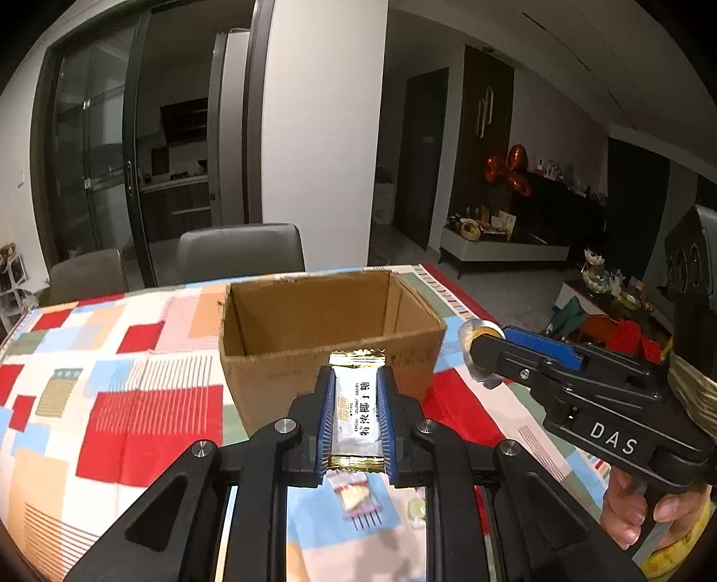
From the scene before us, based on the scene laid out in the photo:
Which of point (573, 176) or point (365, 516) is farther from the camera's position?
point (573, 176)

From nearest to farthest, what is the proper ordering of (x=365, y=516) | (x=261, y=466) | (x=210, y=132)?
1. (x=261, y=466)
2. (x=365, y=516)
3. (x=210, y=132)

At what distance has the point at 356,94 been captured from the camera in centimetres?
109.1

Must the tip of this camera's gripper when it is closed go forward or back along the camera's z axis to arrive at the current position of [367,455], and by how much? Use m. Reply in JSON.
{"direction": "back", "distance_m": 0.030}

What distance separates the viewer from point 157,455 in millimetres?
251

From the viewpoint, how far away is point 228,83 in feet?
3.287

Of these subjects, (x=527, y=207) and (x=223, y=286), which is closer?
(x=223, y=286)

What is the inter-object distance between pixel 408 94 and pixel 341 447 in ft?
12.447

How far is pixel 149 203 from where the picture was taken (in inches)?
100.08

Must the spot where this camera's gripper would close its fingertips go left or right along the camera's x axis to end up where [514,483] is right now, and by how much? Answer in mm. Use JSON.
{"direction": "right", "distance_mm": 43}

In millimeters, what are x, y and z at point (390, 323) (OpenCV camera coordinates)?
(54, 29, 424)

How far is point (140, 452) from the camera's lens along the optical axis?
245mm

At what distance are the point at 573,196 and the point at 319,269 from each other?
3436mm

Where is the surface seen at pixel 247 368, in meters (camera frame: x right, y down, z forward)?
(-0.095, 0.057, 0.227)

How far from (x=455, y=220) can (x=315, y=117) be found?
5.715 ft

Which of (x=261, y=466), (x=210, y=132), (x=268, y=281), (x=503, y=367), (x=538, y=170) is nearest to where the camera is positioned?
(x=261, y=466)

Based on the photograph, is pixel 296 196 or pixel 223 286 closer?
pixel 223 286

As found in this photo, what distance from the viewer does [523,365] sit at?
0.365ft

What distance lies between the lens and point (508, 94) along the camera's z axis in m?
1.854

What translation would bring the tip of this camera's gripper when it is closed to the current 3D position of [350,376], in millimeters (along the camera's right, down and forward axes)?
(-2, -2, -9)

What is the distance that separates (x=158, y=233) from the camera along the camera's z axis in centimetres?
276.2

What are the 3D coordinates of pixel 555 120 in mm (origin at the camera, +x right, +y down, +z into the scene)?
(2424, -2233, 2100)

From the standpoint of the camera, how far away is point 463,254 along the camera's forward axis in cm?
230.4

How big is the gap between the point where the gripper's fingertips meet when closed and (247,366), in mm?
136

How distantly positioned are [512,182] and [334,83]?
195.6cm

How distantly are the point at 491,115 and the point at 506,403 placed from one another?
269.2 cm

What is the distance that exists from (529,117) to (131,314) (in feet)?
11.668
